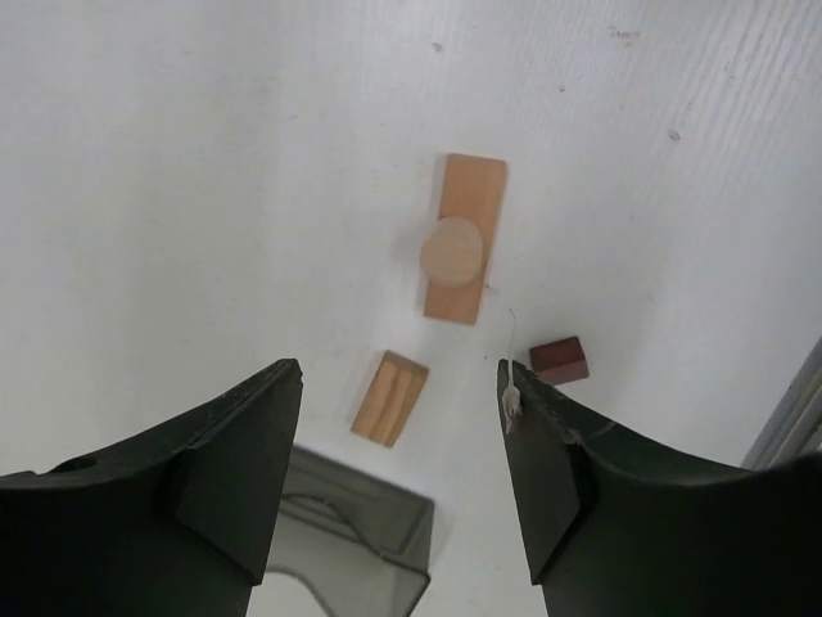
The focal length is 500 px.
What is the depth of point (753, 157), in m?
0.242
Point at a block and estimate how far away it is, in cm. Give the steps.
Position in the image: (400, 375)
Opposite edges: (367, 389), (411, 410)
Size in the image = sqrt((411 - 367)**2 + (410 - 389)**2) = 49 px
Physical size ~ 3.0 cm
Depth = focal length * physical size / size in the image = 500 * 3.0 / 49 = 30.6 cm
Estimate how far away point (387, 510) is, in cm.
36.1
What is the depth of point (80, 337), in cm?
34.1
